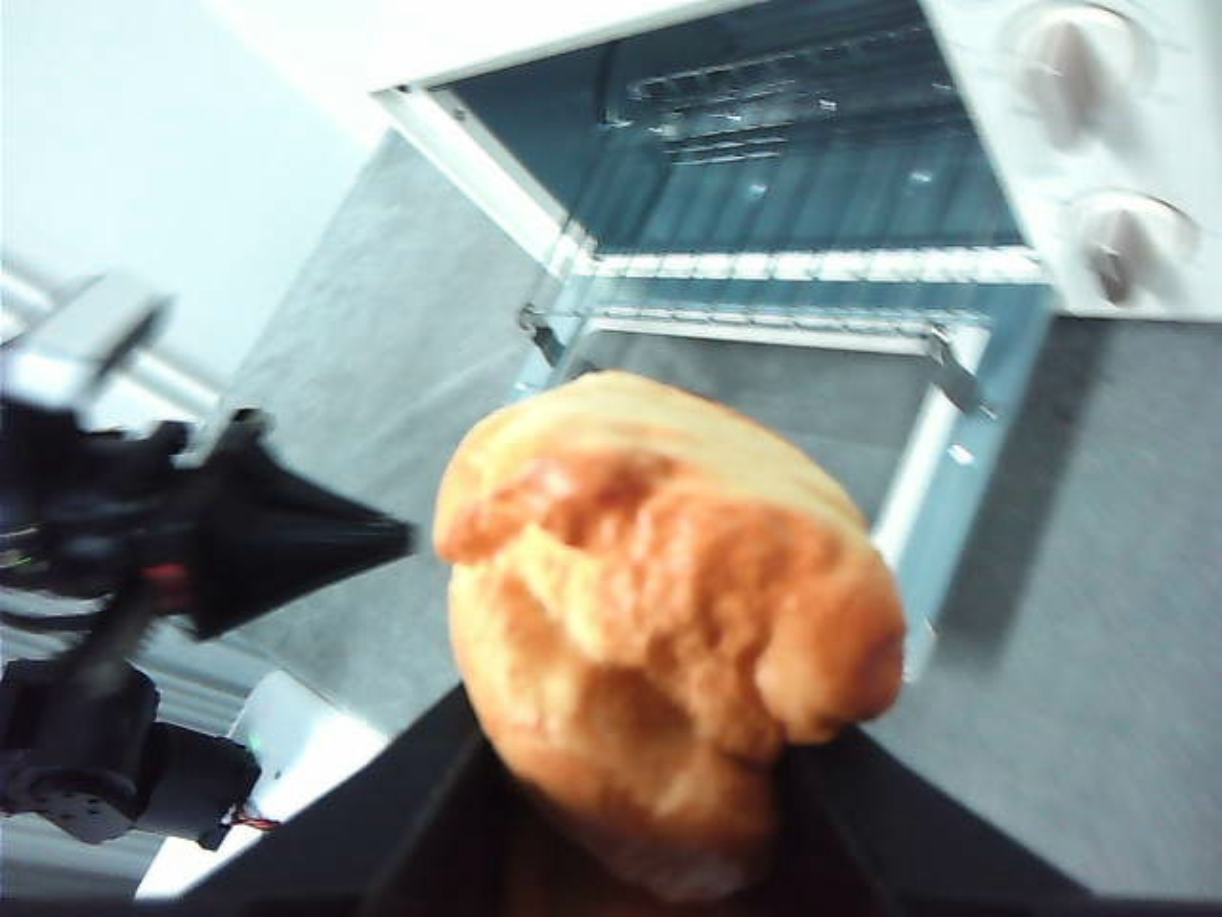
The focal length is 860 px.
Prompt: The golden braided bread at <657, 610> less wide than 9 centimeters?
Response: Yes.

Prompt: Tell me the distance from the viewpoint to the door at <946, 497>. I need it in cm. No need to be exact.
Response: 32 centimeters.

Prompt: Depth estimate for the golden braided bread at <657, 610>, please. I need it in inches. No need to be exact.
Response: 3 inches.

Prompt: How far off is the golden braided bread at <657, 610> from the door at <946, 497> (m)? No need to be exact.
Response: 0.27 meters.

